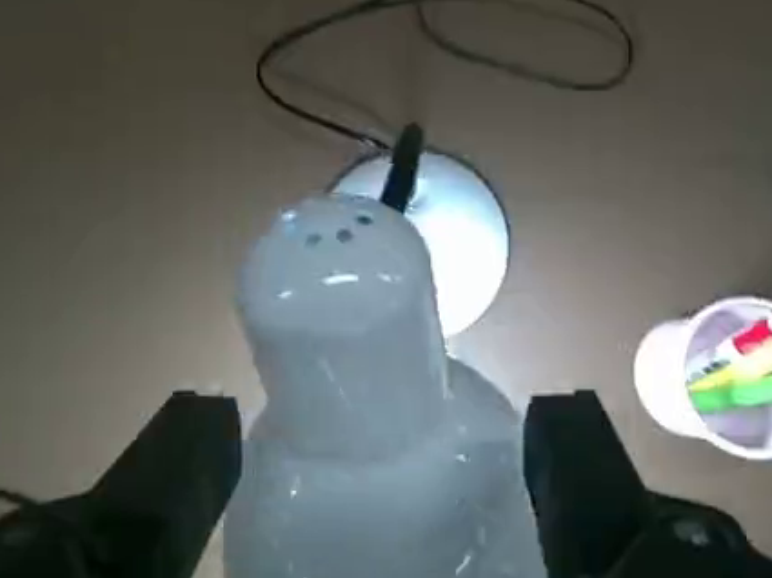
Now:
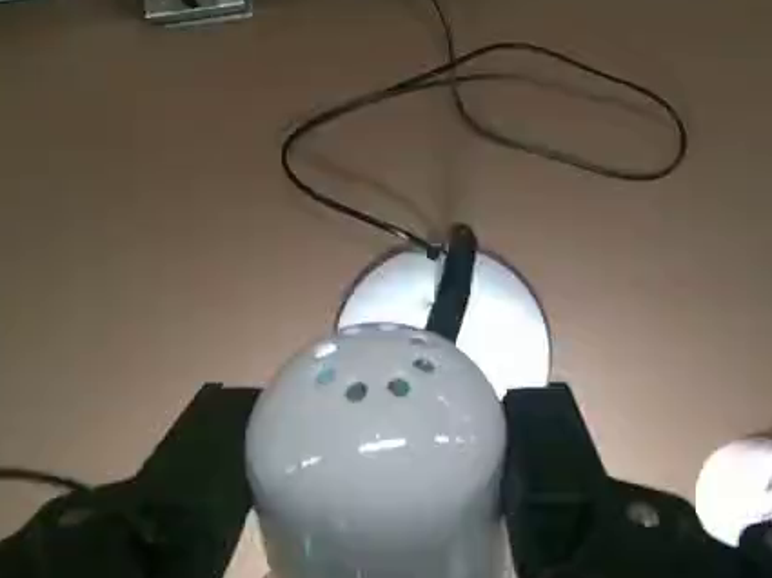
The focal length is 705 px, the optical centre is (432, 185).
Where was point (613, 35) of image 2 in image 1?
out of view
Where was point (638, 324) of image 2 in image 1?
[586, 219]
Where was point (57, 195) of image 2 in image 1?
[43, 110]
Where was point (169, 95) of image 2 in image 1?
[147, 14]
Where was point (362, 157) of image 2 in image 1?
[333, 71]
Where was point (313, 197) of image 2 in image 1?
[287, 108]
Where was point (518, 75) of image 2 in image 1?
out of view
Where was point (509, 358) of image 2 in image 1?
[470, 250]
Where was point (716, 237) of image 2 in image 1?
[658, 141]
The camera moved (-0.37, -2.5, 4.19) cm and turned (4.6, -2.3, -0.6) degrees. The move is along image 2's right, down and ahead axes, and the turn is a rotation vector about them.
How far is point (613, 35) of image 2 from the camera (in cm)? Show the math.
Same point in image 1: out of view, so can't triangulate
Estimated depth ~ 54.1 cm
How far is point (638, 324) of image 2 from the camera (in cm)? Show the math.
Same point in image 1: (586, 219)
Lens distortion: small
Corrected for the turn = (586, 219) rotated by (-4.6, 2.3, 0.6) degrees = (617, 278)
Shift in y = 278 - 324 = -46 px
Pixels from centre = 278 - 185 = 93 px
Depth = (focal length * move down - pixels from centre * move ahead) / shift = (705 * (-2.5) - 93 * 4.19) / (-46) = (-1762.5 - 389.67) / (-46) = -2152.17 / (-46) = 46.8 cm
